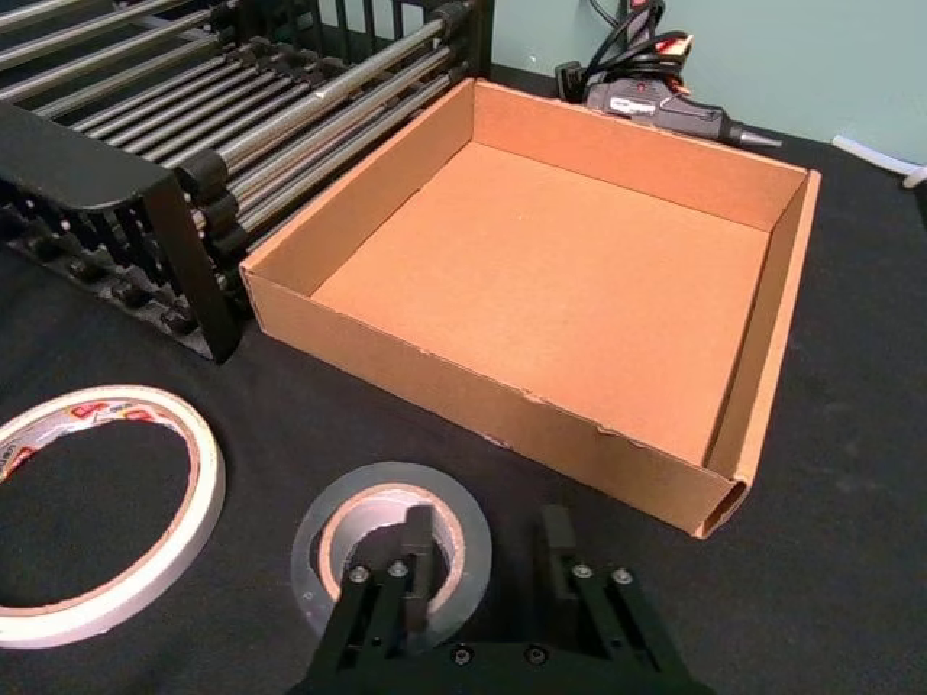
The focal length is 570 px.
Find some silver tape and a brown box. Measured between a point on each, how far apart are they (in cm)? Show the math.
Silver tape: pixel (326, 543), depth ~ 18.4 cm
Brown box: pixel (370, 340), depth ~ 21.5 cm
Offset in the image plane ~ 6.7 cm
Depth offset = 21.5 - 18.4 = 3.1 cm
Straight-line distance = sqrt(offset in the image plane**2 + depth offset**2) = sqrt(6.7**2 + 3.1**2) = 7.4 cm
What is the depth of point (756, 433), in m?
0.181
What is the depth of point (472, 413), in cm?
21.4
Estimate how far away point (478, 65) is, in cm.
34.2
